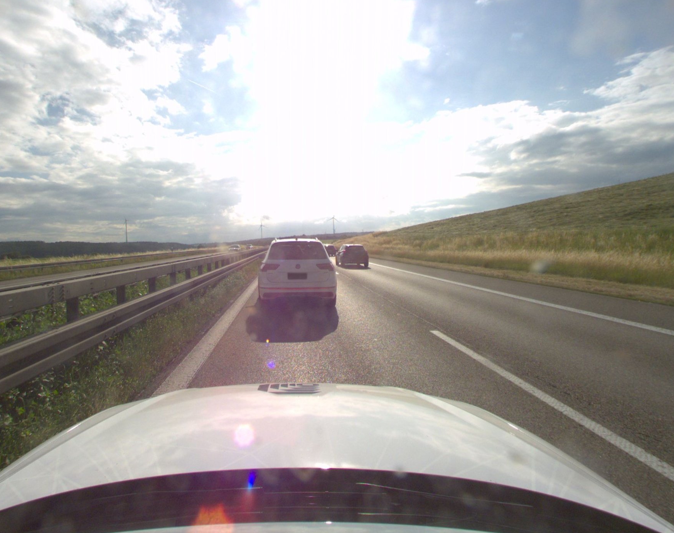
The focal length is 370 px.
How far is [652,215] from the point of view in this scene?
43146mm

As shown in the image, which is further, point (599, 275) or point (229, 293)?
point (599, 275)

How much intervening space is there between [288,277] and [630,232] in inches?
1382

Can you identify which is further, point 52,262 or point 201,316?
point 52,262

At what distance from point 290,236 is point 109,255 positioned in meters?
29.7

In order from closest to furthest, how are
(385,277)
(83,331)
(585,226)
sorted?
(83,331) → (385,277) → (585,226)

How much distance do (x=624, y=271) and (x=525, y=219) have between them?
58.1m

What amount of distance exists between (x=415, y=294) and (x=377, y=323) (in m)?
4.17

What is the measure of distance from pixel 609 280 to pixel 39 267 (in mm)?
29916

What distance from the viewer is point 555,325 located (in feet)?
24.2

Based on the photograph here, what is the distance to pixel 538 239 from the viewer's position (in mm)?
38812

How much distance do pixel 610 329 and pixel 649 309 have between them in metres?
3.34

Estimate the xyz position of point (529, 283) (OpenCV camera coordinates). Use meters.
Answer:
(6.99, 0.58, 15.23)

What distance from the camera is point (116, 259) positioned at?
32569mm

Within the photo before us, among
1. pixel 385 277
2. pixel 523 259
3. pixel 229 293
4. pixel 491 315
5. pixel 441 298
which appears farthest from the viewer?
pixel 523 259

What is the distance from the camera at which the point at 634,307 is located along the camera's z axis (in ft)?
32.3

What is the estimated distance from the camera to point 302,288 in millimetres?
7927

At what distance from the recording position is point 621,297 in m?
11.7

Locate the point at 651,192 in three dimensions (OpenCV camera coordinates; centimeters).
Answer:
(4842, -1179, 6617)

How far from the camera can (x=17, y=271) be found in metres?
19.8

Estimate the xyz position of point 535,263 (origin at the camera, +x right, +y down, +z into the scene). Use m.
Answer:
(9.85, -0.24, 20.84)

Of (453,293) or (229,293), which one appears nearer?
(229,293)

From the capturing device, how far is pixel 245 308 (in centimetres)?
857
